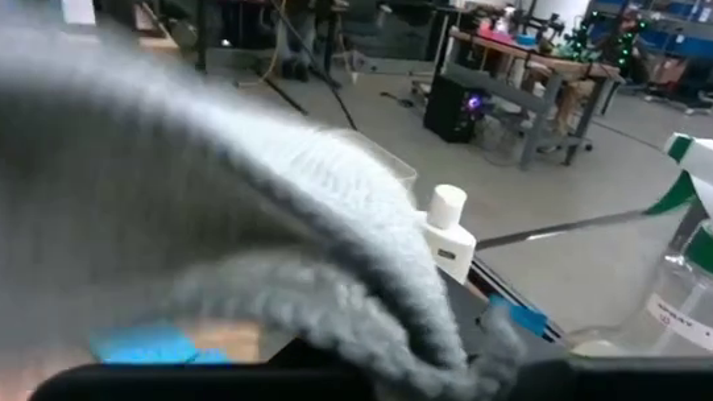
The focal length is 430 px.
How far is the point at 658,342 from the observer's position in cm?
23.7

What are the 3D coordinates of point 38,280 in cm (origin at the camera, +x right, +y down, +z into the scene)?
(-5.8, 1.4, 7.8)

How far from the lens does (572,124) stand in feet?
11.824

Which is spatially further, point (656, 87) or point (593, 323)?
point (656, 87)

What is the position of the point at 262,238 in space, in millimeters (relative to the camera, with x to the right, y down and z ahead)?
(-17, 7, 76)

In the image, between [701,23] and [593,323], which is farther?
[701,23]

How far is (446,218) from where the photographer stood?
35.0 cm

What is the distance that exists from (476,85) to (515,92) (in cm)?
33.4

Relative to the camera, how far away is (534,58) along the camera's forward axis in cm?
317.3

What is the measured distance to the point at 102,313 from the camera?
7.8cm

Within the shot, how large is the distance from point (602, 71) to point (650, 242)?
1.404 metres

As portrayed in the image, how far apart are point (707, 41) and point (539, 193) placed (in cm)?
355.1

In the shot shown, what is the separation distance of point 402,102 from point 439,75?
0.812 meters

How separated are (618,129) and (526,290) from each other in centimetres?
365.7

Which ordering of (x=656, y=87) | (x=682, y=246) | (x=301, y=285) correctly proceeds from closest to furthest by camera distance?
(x=301, y=285) < (x=682, y=246) < (x=656, y=87)

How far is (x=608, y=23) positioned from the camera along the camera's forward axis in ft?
11.647

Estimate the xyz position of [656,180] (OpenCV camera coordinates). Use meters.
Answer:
(2.554, -0.173, 3.583)

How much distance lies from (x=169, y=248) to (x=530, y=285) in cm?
216.2

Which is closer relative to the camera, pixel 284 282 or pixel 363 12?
pixel 284 282

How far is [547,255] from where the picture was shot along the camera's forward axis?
2.289 m

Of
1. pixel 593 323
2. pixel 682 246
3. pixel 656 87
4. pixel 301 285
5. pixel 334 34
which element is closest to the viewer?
pixel 301 285

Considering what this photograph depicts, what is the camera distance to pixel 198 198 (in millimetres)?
76

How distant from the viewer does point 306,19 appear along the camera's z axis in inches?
165.51
